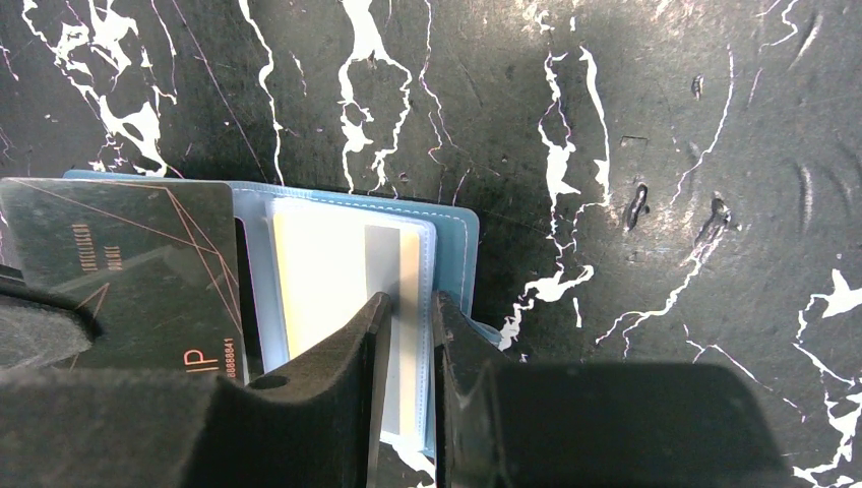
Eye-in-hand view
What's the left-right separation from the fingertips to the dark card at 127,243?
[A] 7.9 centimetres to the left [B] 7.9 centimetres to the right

[A] 7.9 centimetres to the left

